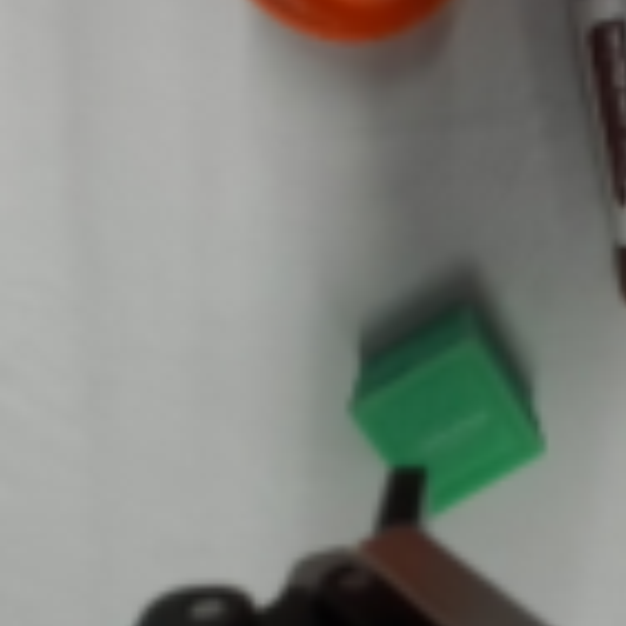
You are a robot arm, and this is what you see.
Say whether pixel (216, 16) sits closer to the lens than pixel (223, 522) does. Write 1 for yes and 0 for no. 1
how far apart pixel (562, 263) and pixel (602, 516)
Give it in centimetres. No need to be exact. 12 centimetres
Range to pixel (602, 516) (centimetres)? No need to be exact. 35 centimetres
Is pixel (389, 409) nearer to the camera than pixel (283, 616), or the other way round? Pixel (283, 616)
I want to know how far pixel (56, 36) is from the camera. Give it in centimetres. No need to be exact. 33 centimetres
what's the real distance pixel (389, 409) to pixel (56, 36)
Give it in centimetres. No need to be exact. 19 centimetres
